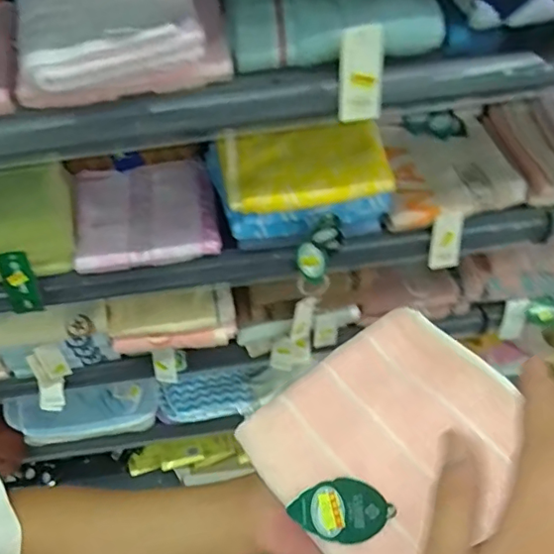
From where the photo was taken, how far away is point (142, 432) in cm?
113.9

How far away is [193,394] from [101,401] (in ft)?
0.64

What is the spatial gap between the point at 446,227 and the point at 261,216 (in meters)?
0.26

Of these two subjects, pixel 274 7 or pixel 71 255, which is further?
pixel 71 255

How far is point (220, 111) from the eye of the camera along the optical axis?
55.3 cm

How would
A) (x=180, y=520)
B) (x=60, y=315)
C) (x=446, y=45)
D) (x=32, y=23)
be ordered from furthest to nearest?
(x=60, y=315)
(x=446, y=45)
(x=32, y=23)
(x=180, y=520)

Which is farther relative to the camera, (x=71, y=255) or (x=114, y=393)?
(x=114, y=393)

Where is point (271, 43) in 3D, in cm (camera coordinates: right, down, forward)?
(-0.9, -20.6, 52.6)

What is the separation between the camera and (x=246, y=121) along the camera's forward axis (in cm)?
56.7

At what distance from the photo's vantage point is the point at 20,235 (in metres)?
0.65

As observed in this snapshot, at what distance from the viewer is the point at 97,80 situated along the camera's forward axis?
49.1 centimetres

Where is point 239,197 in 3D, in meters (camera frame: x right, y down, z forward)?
(-0.047, -0.089, 0.653)

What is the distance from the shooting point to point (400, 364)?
396 millimetres

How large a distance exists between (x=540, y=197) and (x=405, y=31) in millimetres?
354

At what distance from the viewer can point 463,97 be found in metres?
0.61

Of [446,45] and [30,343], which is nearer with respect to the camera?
[446,45]

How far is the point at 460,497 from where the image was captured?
0.794ft

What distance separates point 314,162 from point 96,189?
0.31 metres

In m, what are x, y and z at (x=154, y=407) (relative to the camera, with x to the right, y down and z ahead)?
(-0.260, 0.277, 1.112)

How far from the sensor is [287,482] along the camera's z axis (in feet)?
1.13

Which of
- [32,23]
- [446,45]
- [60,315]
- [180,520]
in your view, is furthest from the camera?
[60,315]

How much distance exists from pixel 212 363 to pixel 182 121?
0.48 m

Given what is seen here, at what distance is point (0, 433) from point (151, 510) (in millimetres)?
845
